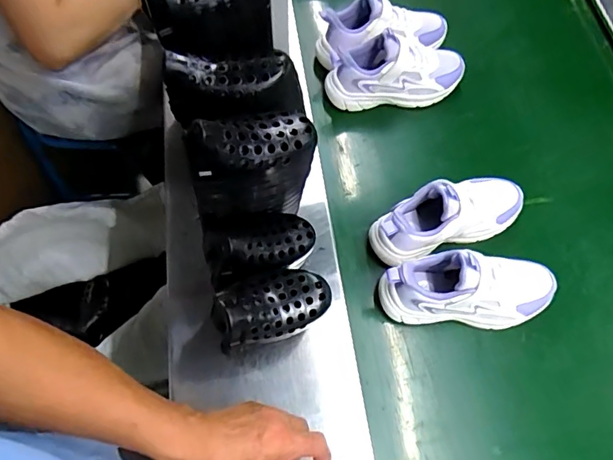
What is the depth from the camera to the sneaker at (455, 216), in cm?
66.6
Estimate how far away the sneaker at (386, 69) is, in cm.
77.1
